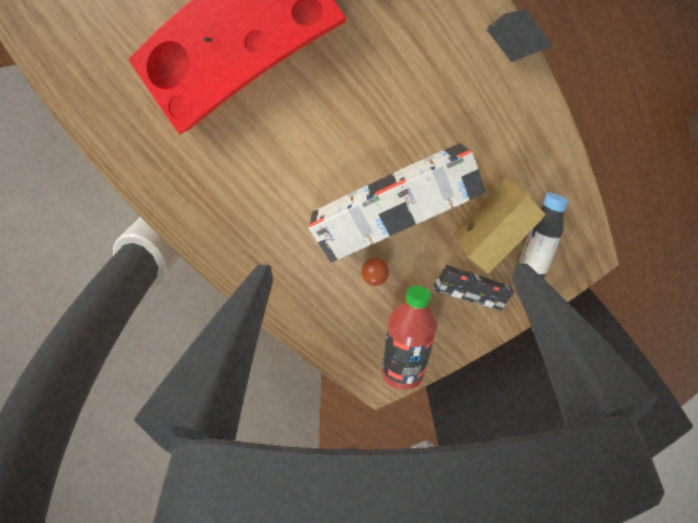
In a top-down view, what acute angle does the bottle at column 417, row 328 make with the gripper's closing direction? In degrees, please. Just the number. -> 86
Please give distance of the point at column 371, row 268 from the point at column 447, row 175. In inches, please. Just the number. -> 5.6
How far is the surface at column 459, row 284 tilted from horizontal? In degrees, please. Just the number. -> 1
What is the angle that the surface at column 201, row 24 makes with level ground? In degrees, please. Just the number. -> 0
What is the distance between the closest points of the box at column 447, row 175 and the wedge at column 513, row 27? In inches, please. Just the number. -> 4.4
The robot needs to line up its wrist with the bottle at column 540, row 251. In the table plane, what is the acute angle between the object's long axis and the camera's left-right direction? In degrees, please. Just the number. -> 85
